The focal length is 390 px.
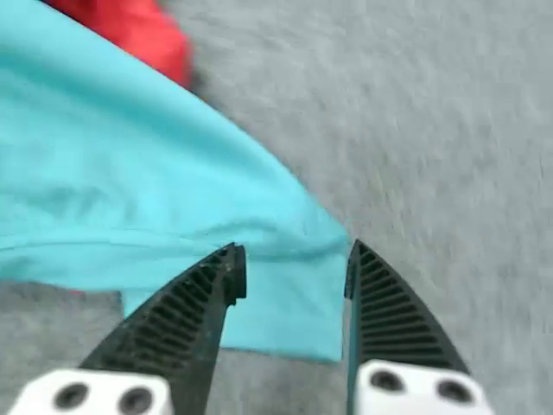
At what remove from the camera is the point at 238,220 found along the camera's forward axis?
7.81 inches

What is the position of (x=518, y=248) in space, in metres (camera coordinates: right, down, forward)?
(0.160, 0.030, 0.255)

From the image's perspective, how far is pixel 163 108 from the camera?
184 millimetres

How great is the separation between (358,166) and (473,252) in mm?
91

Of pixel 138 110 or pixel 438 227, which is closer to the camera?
pixel 138 110

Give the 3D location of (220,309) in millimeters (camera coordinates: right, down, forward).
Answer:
(-15, 30, 112)

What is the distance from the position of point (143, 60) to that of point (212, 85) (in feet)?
0.150

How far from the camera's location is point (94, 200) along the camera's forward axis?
7.26 inches

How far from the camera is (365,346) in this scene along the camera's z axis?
0.089 meters

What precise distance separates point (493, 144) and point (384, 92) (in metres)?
0.088

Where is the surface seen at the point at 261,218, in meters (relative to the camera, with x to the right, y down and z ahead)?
(-0.005, 0.008, 0.200)

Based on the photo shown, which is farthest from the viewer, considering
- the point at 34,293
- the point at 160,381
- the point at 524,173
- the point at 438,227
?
the point at 524,173

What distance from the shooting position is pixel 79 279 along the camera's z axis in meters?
0.177

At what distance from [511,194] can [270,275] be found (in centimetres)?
17.8

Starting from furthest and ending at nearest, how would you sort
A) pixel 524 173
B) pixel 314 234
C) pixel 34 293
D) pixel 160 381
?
pixel 524 173, pixel 314 234, pixel 34 293, pixel 160 381

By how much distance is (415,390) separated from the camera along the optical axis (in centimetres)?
7.3

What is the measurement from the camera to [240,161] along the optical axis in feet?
0.648

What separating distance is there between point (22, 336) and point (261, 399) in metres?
0.109

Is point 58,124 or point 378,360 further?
point 58,124

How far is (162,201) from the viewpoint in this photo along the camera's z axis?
193 millimetres

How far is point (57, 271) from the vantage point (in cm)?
17.5

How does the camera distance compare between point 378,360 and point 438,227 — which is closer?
point 378,360

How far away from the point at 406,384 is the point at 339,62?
0.710 ft
